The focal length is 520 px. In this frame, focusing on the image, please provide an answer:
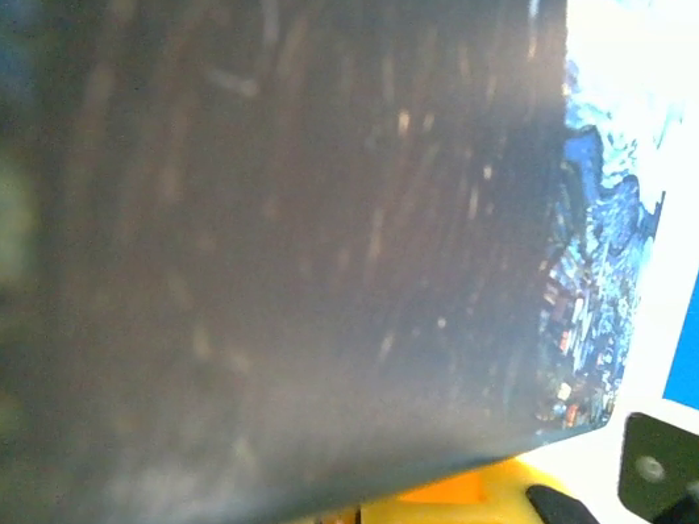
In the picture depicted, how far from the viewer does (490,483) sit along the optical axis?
0.07 meters

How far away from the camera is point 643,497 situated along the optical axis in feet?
0.67

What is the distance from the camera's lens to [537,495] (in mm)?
63

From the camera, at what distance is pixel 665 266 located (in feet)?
1.89

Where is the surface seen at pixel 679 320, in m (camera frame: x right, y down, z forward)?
(0.359, 0.063, 0.575)

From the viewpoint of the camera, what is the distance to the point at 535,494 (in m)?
0.06

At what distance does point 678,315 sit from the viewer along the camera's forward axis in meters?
0.57

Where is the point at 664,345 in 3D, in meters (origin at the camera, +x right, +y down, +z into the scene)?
(0.346, 0.091, 0.582)

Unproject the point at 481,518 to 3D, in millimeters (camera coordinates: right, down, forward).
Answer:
(15, 29, 60)

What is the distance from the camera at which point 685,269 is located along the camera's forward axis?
0.57 metres

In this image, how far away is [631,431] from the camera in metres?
0.20

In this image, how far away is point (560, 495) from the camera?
0.07 m
